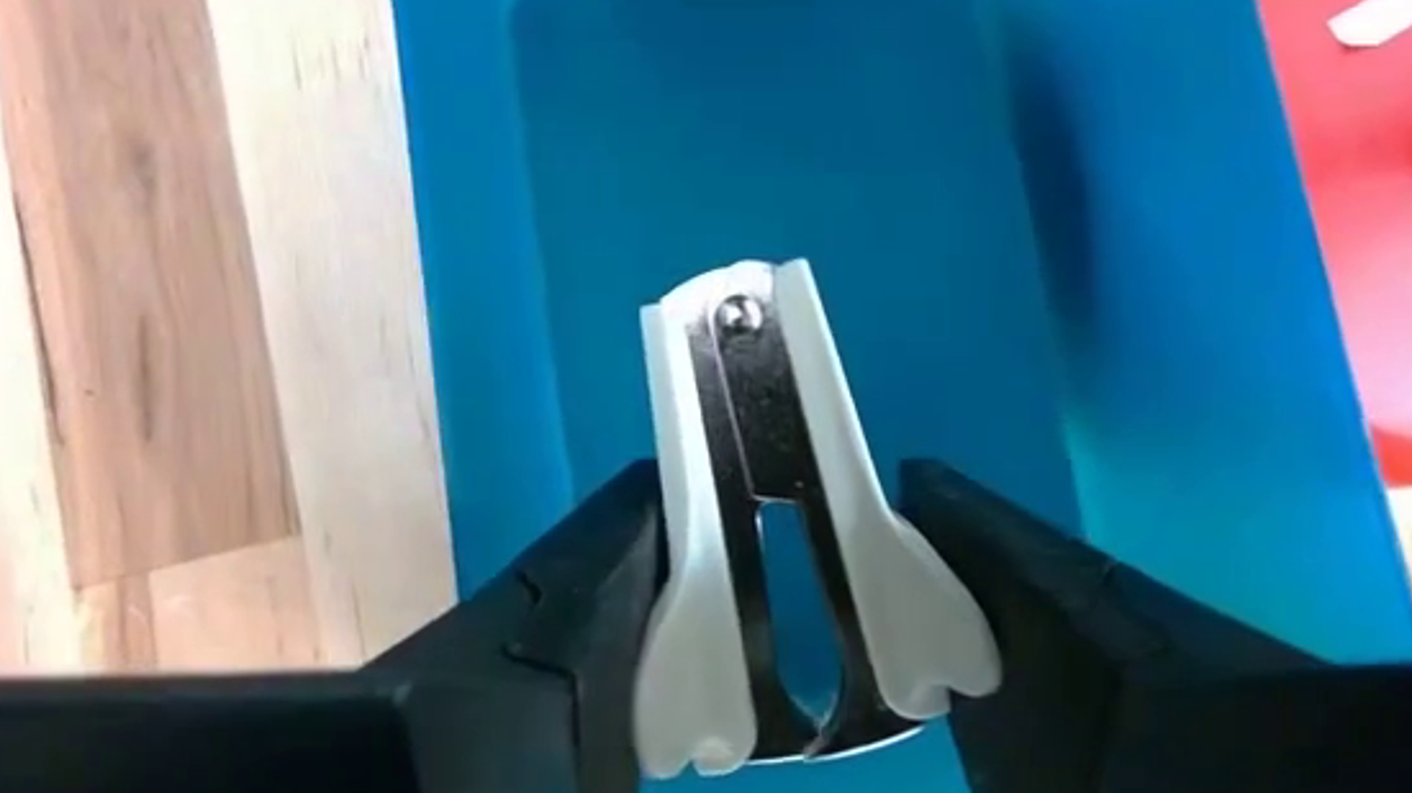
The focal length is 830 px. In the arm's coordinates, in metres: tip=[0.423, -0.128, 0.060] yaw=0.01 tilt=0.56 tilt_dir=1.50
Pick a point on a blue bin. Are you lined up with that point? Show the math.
Blue bin: pixel (653, 193)
Where the gripper would land: (799, 490)
Error right in the picture ≈ -0.021 m
Error up in the picture ≈ 0.064 m
Picture right, in the arm's axes = (cos(yaw), sin(yaw)) = (cos(0.01), sin(0.01)) = (1.000, 0.010)
Picture up, in the arm's axes = (-sin(yaw), cos(yaw)) = (-0.010, 1.000)
Move = error right × picture right + error up × picture up = -0.021 × (1.000, 0.010) + 0.064 × (-0.010, 1.000) = (-0.022, 0.064) m
Goal = tip + move = (0.423, -0.128) + (-0.022, 0.064) = (0.401, -0.064) m
Distance to move = √((-0.022)² + 0.064²) = 0.068 m
Lined up (within 0.02 m)? 0.068 ≥ 0.02, so no
